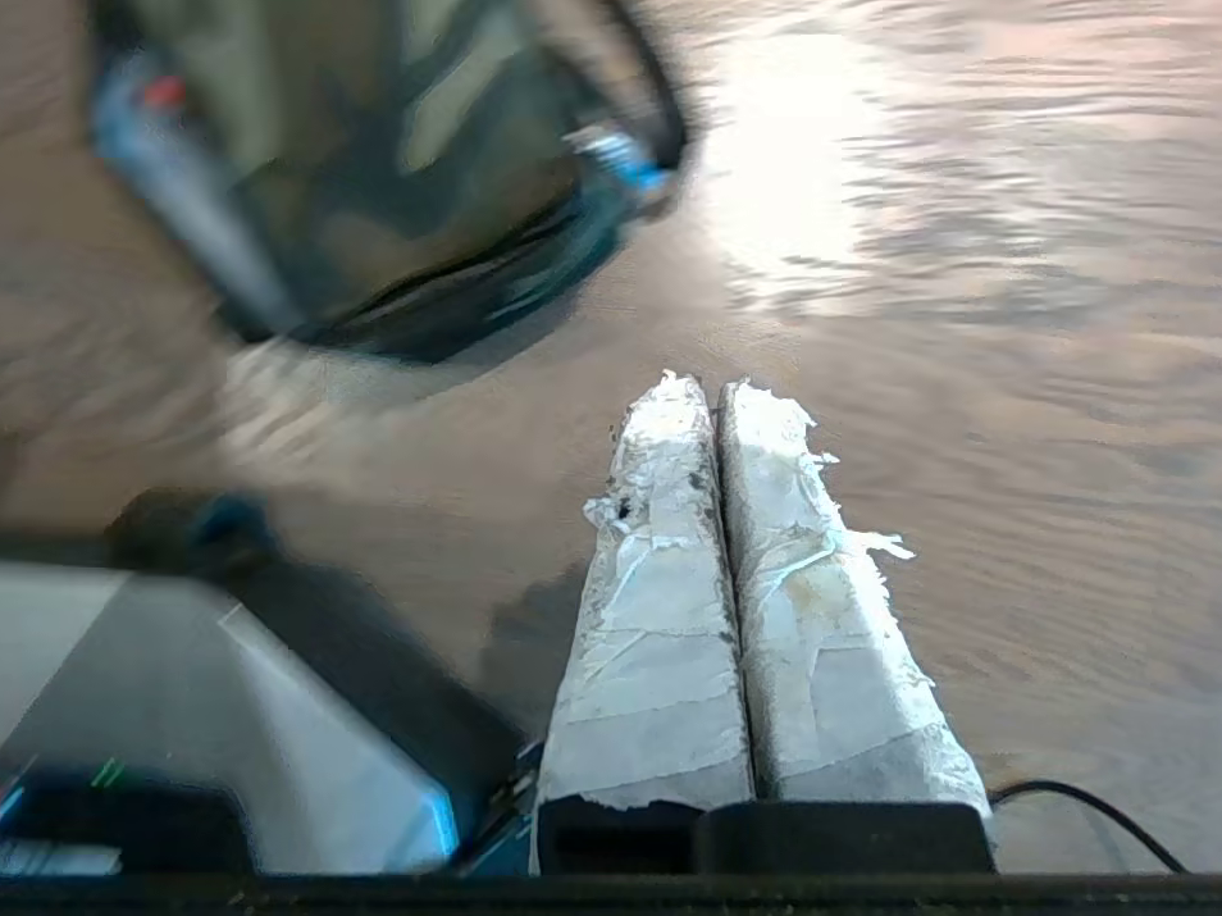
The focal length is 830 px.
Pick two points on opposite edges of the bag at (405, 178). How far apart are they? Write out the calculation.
True span ≈ 33.3 cm
Endpoints: (117, 178), (666, 178)
Apparent span = 666 − 117 = 549 px
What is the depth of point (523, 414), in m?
0.61
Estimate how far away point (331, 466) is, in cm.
61.8
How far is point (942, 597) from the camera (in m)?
0.61
